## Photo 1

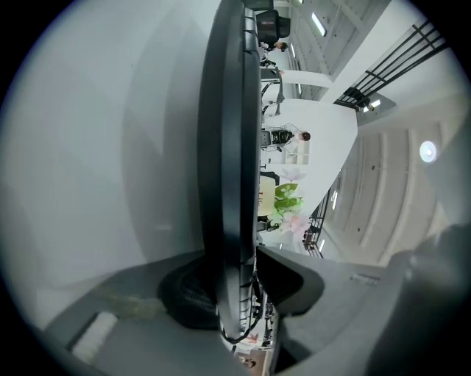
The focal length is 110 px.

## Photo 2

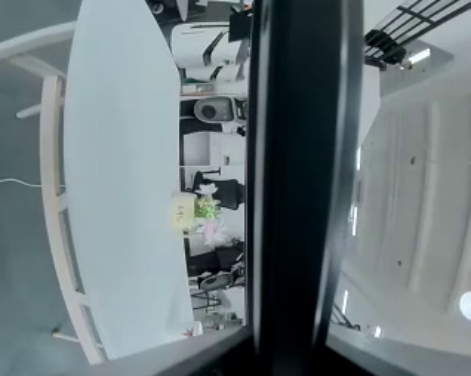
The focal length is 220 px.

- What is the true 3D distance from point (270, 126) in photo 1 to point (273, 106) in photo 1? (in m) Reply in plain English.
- From point (270, 126) in photo 1 to point (273, 106) in photo 1 it is 0.55 metres.
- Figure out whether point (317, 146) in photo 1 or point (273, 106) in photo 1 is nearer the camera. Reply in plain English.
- Between point (273, 106) in photo 1 and point (317, 146) in photo 1, the one that comes first in depth is point (273, 106) in photo 1.
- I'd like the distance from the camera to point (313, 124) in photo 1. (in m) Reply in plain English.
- Looking through the camera, point (313, 124) in photo 1 is about 2.28 metres away.
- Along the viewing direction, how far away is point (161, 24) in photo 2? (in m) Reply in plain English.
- Seen from the camera, point (161, 24) in photo 2 lies at a depth of 2.00 metres.
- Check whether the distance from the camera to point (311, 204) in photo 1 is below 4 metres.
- yes
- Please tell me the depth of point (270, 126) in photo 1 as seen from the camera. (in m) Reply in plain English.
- The camera's distance to point (270, 126) in photo 1 comes out to 2.53 metres.
